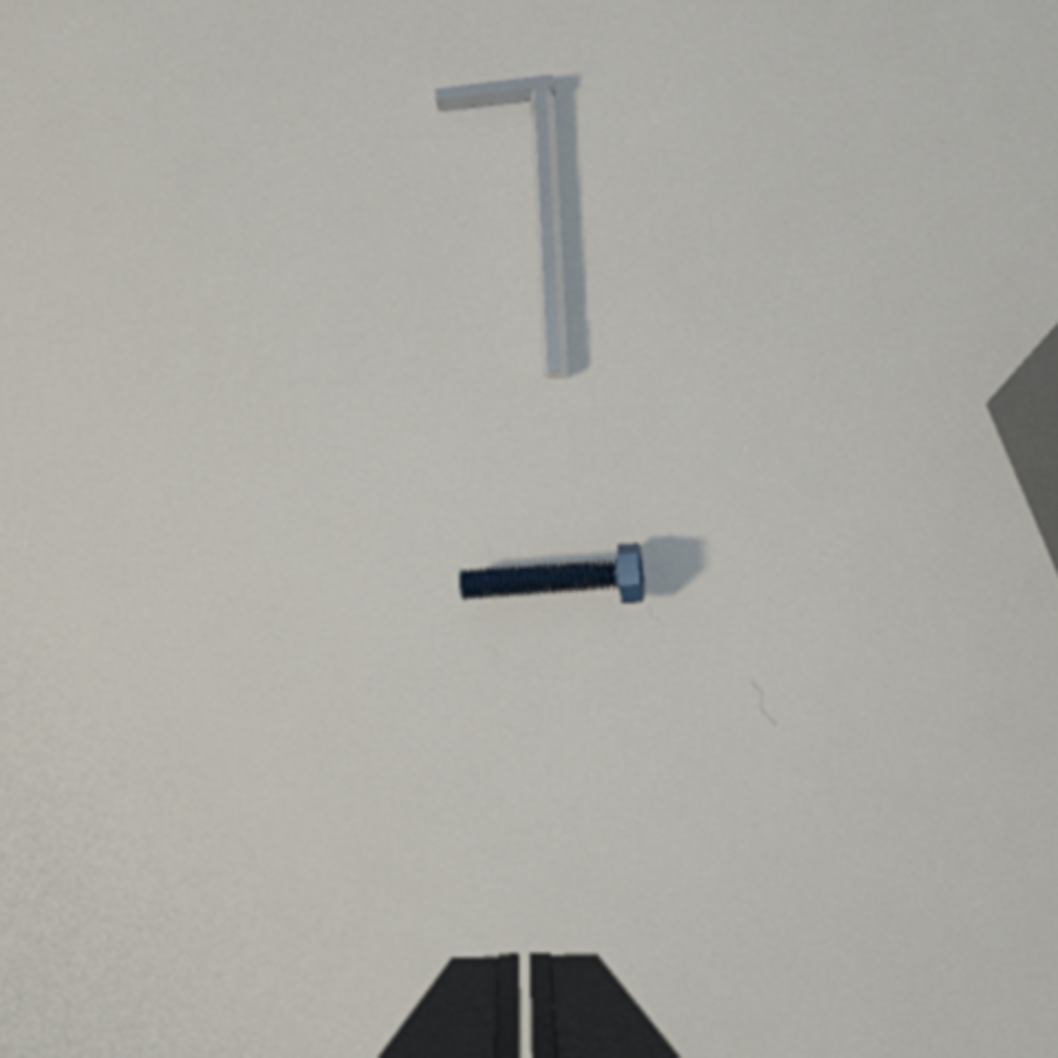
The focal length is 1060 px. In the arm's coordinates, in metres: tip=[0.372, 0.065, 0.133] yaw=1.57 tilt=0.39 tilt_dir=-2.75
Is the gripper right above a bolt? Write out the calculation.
Bolt: pixel (560, 578)
Where the gripper would land: (602, 869)
Offset right in the picture: about -0.005 m
Offset up in the picture: about 0.050 m
Picture right, in the arm's axes = (cos(yaw), sin(yaw)) = (cos(1.57), sin(1.57)) = (0.001, 1.000)
Picture up, in the arm's axes = (-sin(yaw), cos(yaw)) = (-1.000, 0.001)
Move = offset right * picture right + offset up * picture up = -0.005 * (0.001, 1.000) + 0.050 * (-1.000, 0.001) = (-0.050, -0.005) m
Target = tip + move = (0.372, 0.065) + (-0.050, -0.005) = (0.322, 0.060) m
Length of the move = sqrt((-0.050)^2 + (-0.005)^2) = 0.050 m
Lined up (within 0.02 m)? 0.050 >= 0.02, so no
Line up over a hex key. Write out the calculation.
Hex key: pixel (543, 197)
Where the gripper would land: (602, 869)
Offset right in the picture: about -0.007 m
Offset up in the picture: about 0.124 m
Picture right, in the arm's axes = (cos(yaw), sin(yaw)) = (cos(1.57), sin(1.57)) = (0.001, 1.000)
Picture up, in the arm's axes = (-sin(yaw), cos(yaw)) = (-1.000, 0.001)
Move = offset right * picture right + offset up * picture up = -0.007 * (0.001, 1.000) + 0.124 * (-1.000, 0.001) = (-0.124, -0.007) m
Target = tip + move = (0.372, 0.065) + (-0.124, -0.007) = (0.248, 0.058) m
Length of the move = sqrt((-0.124)^2 + (-0.007)^2) = 0.124 m
Lined up already (within 0.02 m)? 0.124 >= 0.02, so no
